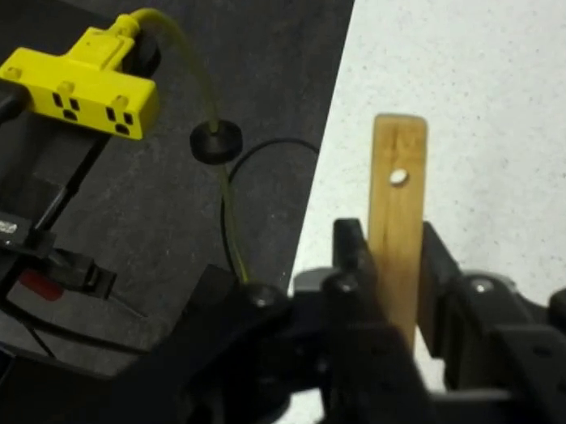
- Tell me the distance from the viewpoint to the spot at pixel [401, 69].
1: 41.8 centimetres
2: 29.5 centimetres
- 1
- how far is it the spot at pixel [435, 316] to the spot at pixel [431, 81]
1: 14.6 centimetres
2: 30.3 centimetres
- 2
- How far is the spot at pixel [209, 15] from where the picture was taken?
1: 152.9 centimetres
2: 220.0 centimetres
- 1
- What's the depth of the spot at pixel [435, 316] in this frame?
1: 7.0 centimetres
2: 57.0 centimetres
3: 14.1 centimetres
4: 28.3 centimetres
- 3
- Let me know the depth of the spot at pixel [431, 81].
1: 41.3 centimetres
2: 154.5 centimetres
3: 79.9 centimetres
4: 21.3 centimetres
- 1
